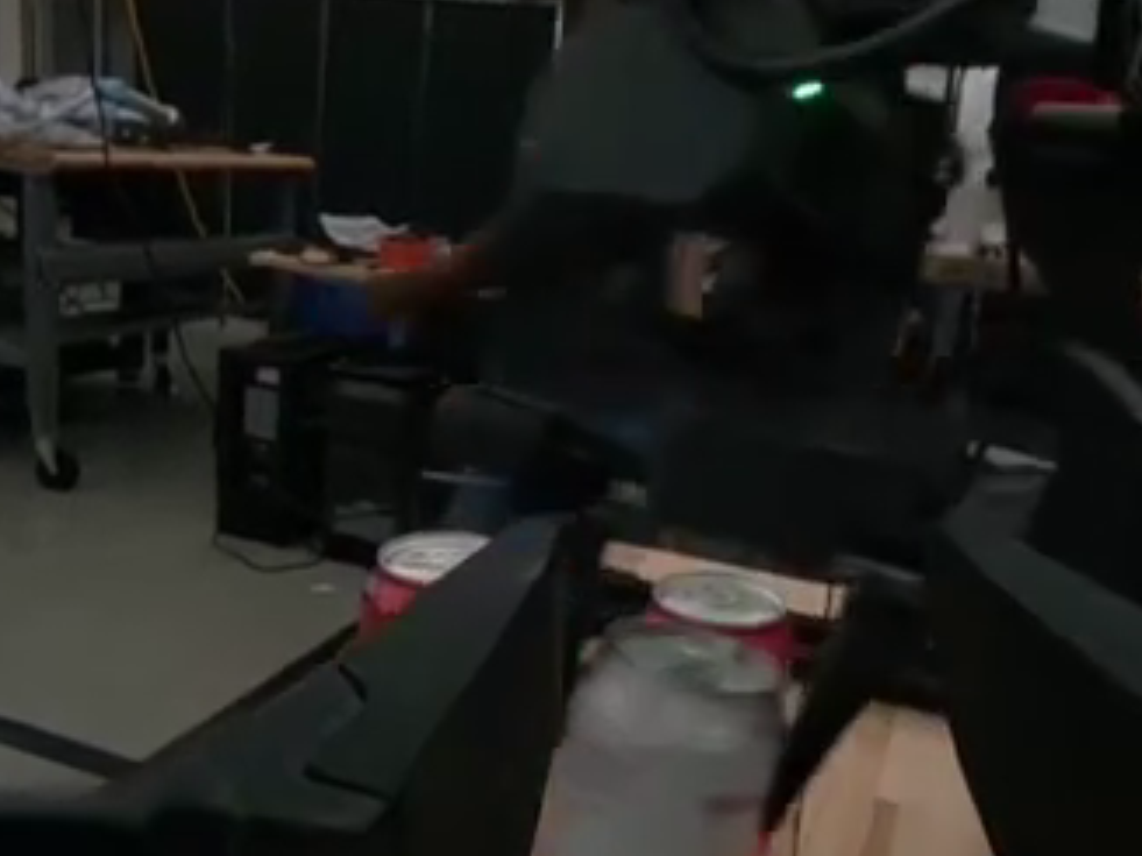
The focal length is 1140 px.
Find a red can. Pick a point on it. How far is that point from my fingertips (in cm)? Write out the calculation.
Where the fingertips would meet: at (758, 579), depth ≈ 11.0 cm
Red can: at (721, 602), depth ≈ 43.8 cm
Ahead = object depth − fingertip depth = 43.8 − 11.0 = 32.8 cm
Right of the fingertips ≈ 1.6 cm
Down from the fingertips ≈ 6.6 cm
Straight-line distance = √(ahead² + right² + down²) = √(32.8² + 1.6² + 6.6²) = 33.5 cm
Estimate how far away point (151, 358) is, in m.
4.275
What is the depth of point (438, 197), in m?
4.633
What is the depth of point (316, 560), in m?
3.010
